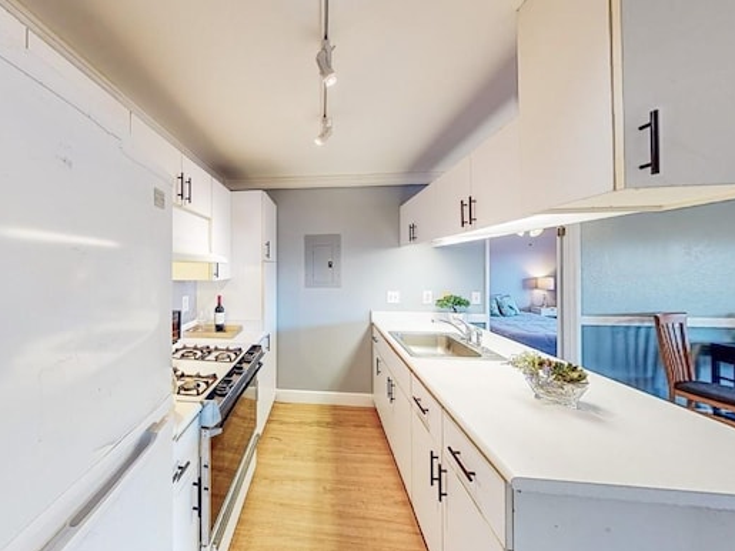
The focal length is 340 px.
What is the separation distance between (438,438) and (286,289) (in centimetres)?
250

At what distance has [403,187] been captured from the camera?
11.3ft

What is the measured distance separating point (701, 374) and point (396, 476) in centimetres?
251

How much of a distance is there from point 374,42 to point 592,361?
8.62 feet

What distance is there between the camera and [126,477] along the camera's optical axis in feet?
2.25

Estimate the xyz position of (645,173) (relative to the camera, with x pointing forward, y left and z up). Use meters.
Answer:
(0.80, -0.69, 0.25)

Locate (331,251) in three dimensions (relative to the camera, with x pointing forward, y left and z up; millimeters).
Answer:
(3540, 352, 250)

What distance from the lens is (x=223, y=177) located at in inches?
137

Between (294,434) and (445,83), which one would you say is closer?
(445,83)

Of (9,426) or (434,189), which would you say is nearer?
(9,426)

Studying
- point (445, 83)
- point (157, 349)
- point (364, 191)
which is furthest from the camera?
point (364, 191)

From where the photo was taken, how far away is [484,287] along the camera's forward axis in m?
3.32

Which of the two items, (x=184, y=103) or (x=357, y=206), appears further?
(x=357, y=206)

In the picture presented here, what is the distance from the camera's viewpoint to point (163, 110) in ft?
6.83

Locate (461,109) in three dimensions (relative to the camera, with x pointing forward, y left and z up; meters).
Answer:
(2.02, -0.58, 1.01)

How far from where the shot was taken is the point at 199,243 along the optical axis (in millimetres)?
2325

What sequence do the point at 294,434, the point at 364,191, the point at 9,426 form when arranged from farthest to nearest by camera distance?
the point at 364,191, the point at 294,434, the point at 9,426

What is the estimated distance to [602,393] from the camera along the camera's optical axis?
1359mm

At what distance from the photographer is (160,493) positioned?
85 centimetres

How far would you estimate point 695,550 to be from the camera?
82cm

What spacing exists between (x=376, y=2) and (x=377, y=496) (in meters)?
2.53

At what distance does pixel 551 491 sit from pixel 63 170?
1169 millimetres

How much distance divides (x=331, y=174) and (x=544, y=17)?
8.23 feet
